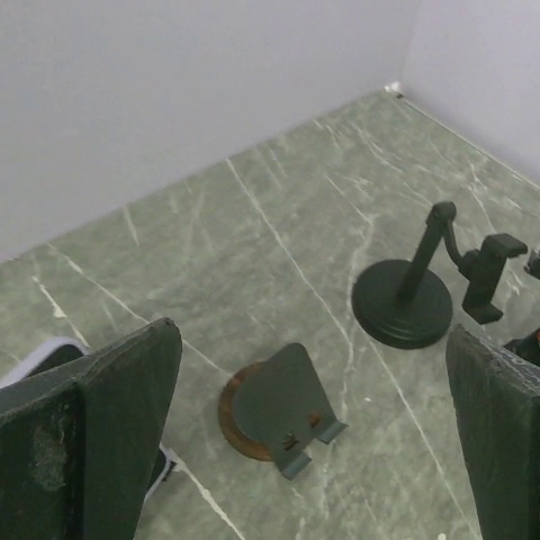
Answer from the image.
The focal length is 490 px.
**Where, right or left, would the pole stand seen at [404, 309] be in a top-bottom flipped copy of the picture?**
Right

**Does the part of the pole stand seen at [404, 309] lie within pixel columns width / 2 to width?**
Yes

